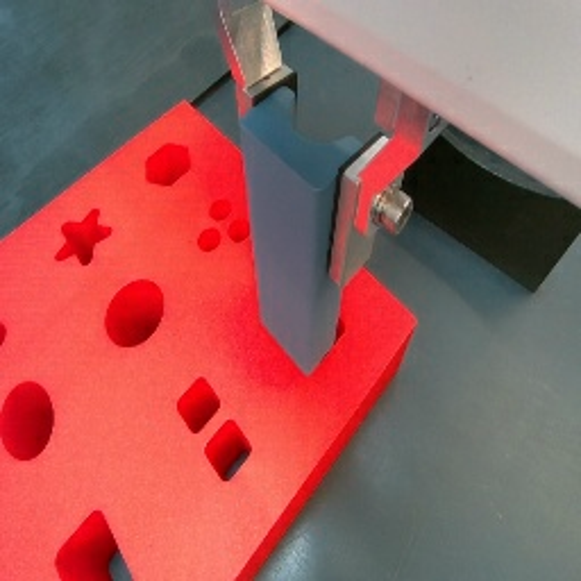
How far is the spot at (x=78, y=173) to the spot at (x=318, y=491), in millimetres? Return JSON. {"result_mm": 283}
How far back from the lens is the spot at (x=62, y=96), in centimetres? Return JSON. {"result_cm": 30}
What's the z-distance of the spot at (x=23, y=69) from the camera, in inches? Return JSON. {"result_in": 11}
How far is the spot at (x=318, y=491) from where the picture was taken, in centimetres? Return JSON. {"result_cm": 21}
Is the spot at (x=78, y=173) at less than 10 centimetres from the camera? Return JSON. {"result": false}
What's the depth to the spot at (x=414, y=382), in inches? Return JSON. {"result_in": 9}
